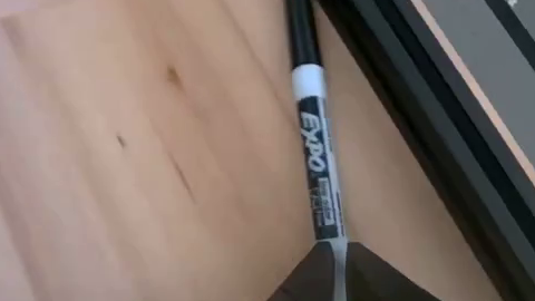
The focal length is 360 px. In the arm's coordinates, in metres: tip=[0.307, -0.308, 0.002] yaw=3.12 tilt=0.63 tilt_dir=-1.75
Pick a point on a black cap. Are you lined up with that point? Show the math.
Black cap: at (303, 34)
Where the gripper would land if lowered straight down: (333, 262)
Error right in the image ≈ -0.012 m
Error up in the image ≈ 0.082 m
Image right, in the arm's axes = (cos(yaw), sin(yaw)) = (cos(3.12), sin(3.12)) = (-1.000, 0.022)
Image up, in the arm's axes = (-sin(yaw), cos(yaw)) = (-0.022, -1.000)
Move = error right · image right + error up · image up = -0.012 · (-1.000, 0.022) + 0.082 · (-0.022, -1.000) = (0.010, -0.082) m
New position = tip + move = (0.307, -0.308) + (0.010, -0.082) = (0.317, -0.390) m
Length of the move = √(0.010² + (-0.082)²) = 0.083 m
Lined up (within 0.02 m)? 0.083 ≥ 0.02, so no
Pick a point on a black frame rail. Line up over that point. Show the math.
Black frame rail: at (456, 171)
Where the gripper would land if lowered straight down: (333, 262)
Error right in the image ≈ 0.039 m
Error up in the image ≈ 0.030 m
Image right, in the arm's axes = (cos(yaw), sin(yaw)) = (cos(3.12), sin(3.12)) = (-1.000, 0.022)
Image up, in the arm's axes = (-sin(yaw), cos(yaw)) = (-0.022, -1.000)
Move = error right · image right + error up · image up = 0.039 · (-1.000, 0.022) + 0.030 · (-0.022, -1.000) = (-0.040, -0.029) m
New position = tip + move = (0.307, -0.308) + (-0.040, -0.029) = (0.267, -0.337) m
Length of the move = √((-0.040)² + (-0.029)²) = 0.049 m
Lined up before moving (within 0.02 m)? 0.049 ≥ 0.02, so no
